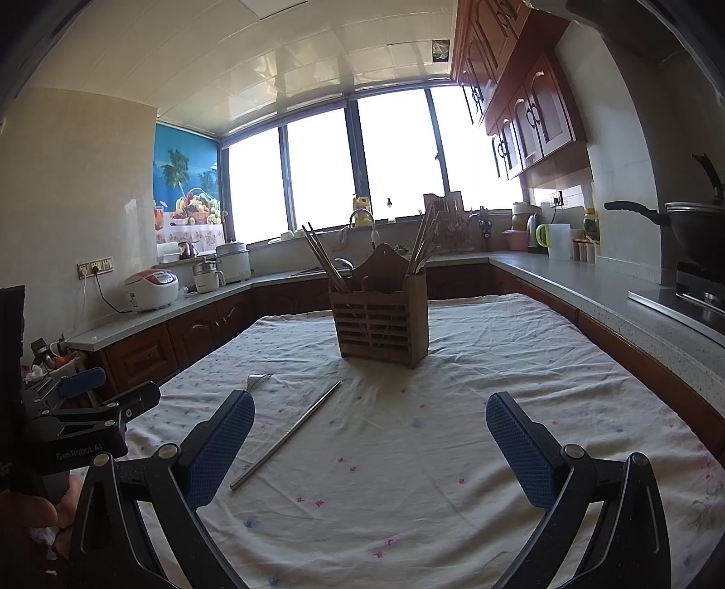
> the depth at point 315,118 in cm? Leave out the unit.
200.5
> how far apart point 563,374 and point 576,132
In cm, please. Leave out the unit.
89.2
> Report the depth value at point 576,132. In cm, please. Leave out the unit.
60.8
> What's the length of the vector from point 315,118 to point 256,435 in cm? Leave out the unit.
254.2
> From the viewpoint of this shot, is point 437,287 under 90 cm away? (yes/no)
No.
> Say the depth of point 563,374. In cm, please. Leave out the unit.
29.7
